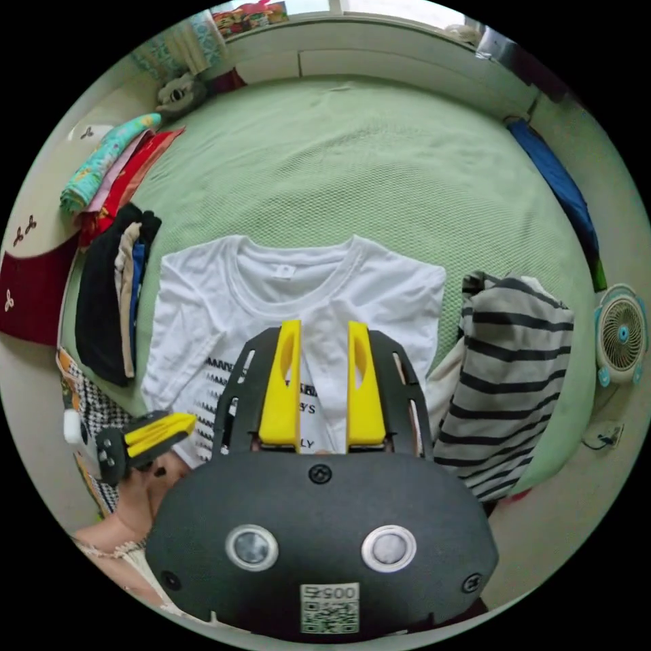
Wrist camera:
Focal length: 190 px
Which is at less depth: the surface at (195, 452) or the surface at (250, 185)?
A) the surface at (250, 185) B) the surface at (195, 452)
B)
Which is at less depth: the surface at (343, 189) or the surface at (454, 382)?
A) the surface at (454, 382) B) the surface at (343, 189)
A)
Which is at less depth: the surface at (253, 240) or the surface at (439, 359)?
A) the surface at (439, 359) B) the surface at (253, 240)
A)
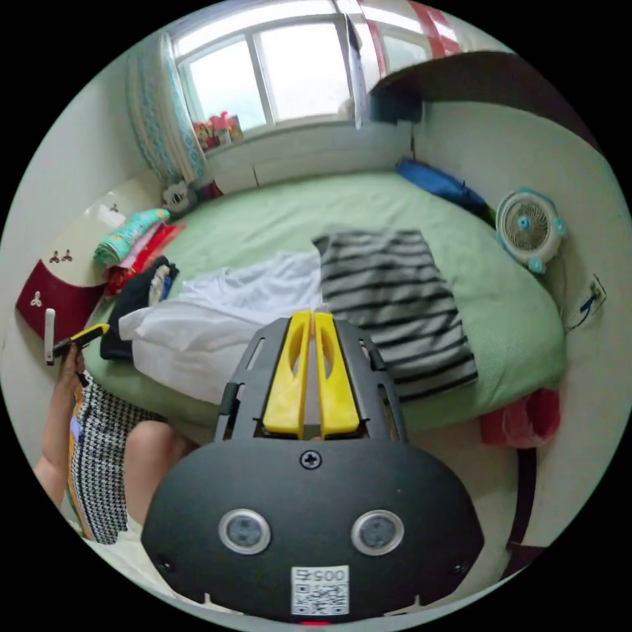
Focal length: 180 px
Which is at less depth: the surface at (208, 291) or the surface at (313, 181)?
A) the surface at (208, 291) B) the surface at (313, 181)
A)
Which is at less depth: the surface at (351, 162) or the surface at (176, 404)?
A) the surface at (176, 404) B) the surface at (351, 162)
A)
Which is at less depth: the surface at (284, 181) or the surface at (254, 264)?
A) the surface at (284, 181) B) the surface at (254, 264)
B)
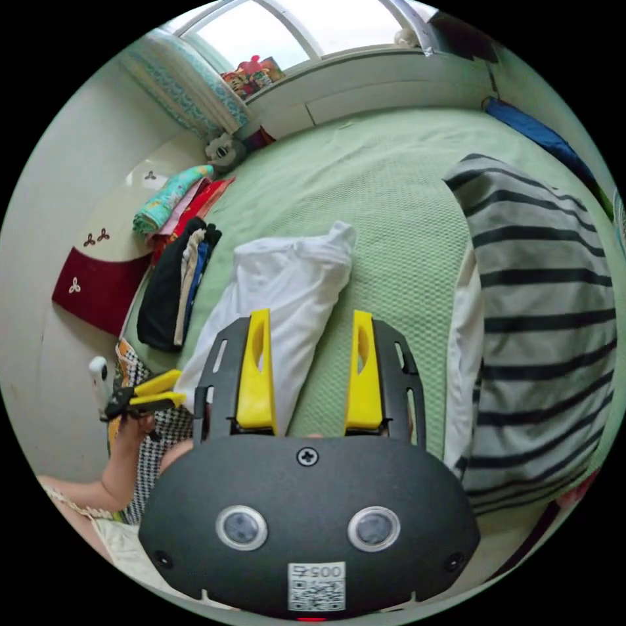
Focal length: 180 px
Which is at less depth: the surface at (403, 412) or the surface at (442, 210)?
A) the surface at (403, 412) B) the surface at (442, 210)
A)
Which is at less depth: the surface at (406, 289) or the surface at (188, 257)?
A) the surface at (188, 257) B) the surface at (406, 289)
B)
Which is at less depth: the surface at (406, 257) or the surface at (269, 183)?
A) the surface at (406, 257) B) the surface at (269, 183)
A)
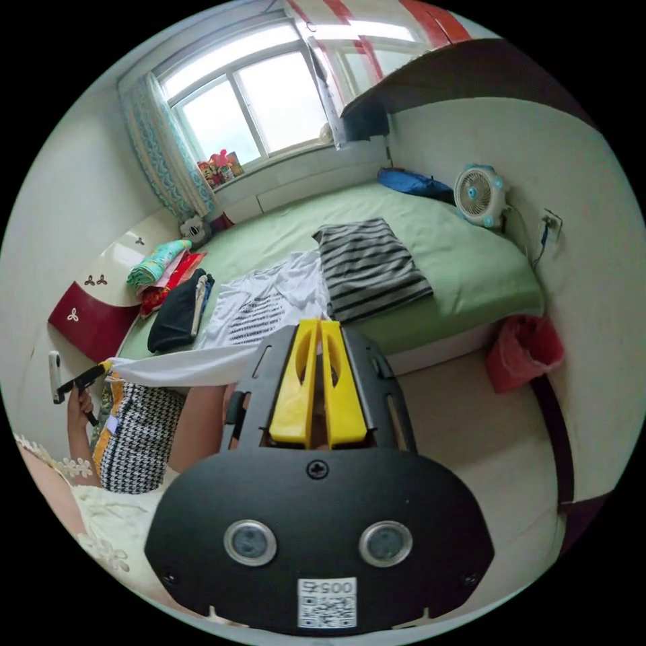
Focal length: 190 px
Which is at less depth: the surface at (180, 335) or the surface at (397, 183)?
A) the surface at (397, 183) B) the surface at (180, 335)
B)
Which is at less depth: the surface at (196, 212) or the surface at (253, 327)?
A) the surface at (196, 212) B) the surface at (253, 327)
B)
